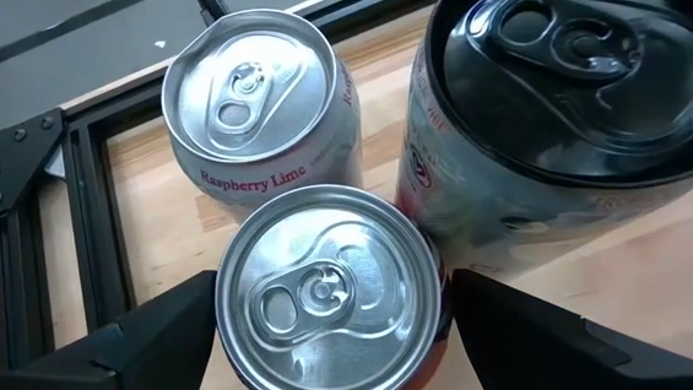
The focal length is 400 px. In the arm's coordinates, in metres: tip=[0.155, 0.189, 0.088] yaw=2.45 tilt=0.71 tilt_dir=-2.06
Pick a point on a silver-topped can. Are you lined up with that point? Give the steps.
Silver-topped can: pixel (326, 297)
Spot straight below the gripper: (339, 289)
Error right in the picture ≈ -0.002 m
Error up in the picture ≈ -0.004 m
Picture right, in the arm's axes = (cos(yaw), sin(yaw)) = (cos(2.45), sin(2.45)) = (-0.770, 0.638)
Picture up, in the arm's axes = (-sin(yaw), cos(yaw)) = (-0.638, -0.770)
Move = error right * picture right + error up * picture up = -0.002 * (-0.770, 0.638) + (-0.004) * (-0.638, -0.770) = (0.004, 0.002) m
Target = tip + move = (0.155, 0.189) + (0.004, 0.002) = (0.159, 0.191) m
Distance to move = sqrt(0.004^2 + 0.002^2) = 0.004 m
Lined up (within 0.02 m)? 0.004 < 0.02, so yes
